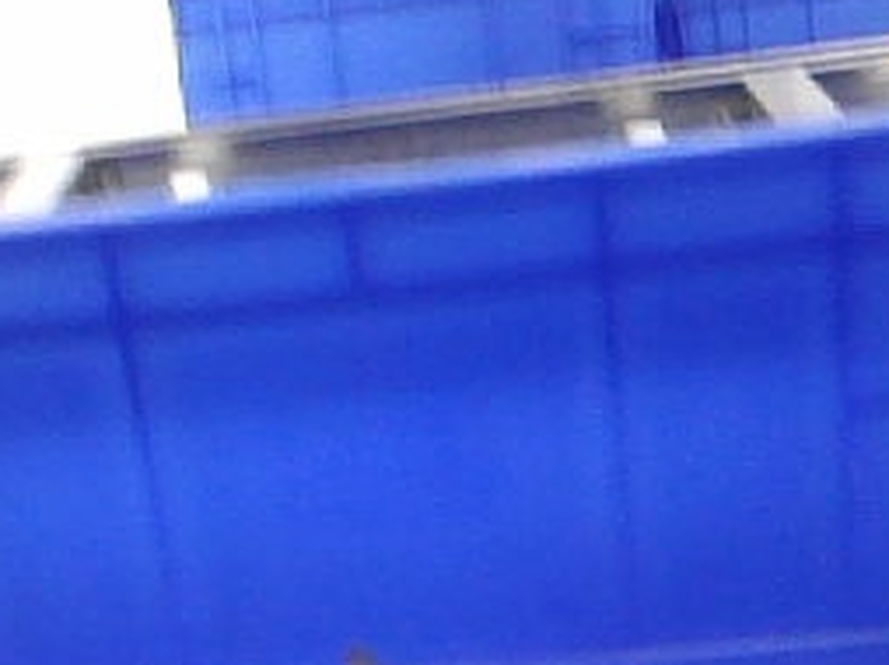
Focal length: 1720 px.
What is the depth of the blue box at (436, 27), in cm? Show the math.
Physical size ~ 42.7 cm
Edge pixels: (179, 61), (651, 0)
Size in the image = sqrt((651 - 179)**2 + (61 - 0)**2) = 476 px
Distance from the camera = focal length * physical size / size in the image = 1720 * 42.7 / 476 = 154.3 cm
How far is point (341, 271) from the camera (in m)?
0.491
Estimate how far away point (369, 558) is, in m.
0.523
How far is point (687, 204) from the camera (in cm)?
48.0
